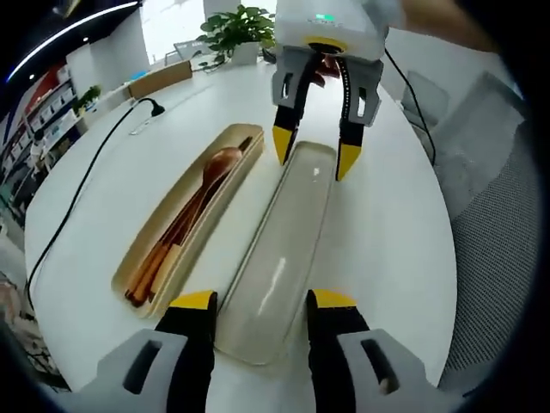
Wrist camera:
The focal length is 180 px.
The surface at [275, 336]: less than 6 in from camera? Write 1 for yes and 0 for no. 1
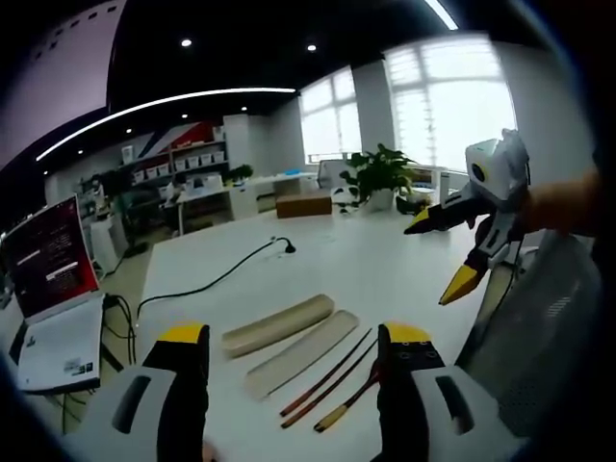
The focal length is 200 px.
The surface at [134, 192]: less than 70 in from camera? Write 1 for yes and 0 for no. 0
